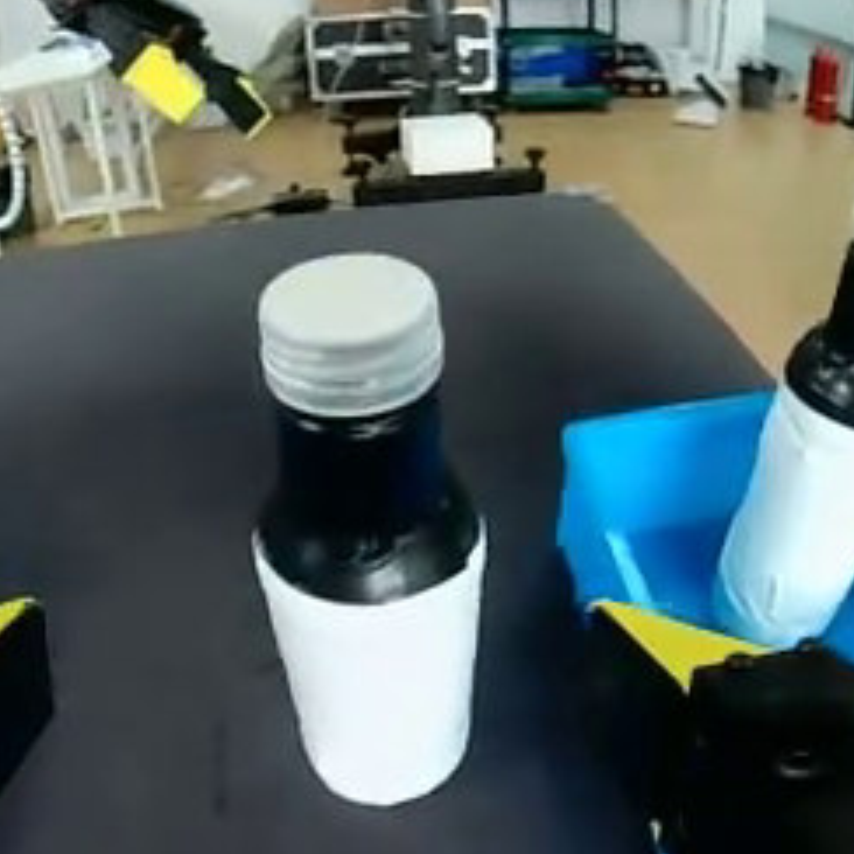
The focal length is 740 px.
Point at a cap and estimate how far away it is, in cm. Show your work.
Position in the image: (344, 323)
Edges: (259, 347), (440, 324)
Size in pixels = √((440 - 259)² + (347 - 324)²) = 182 px
Real size ≈ 3.8 cm
Distance from the camera = focal length × real size / size in pixels = 740 × 3.8 / 182 = 15.5 cm
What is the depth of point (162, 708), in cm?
28.3
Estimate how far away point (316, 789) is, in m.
0.249
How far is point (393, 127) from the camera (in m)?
2.916
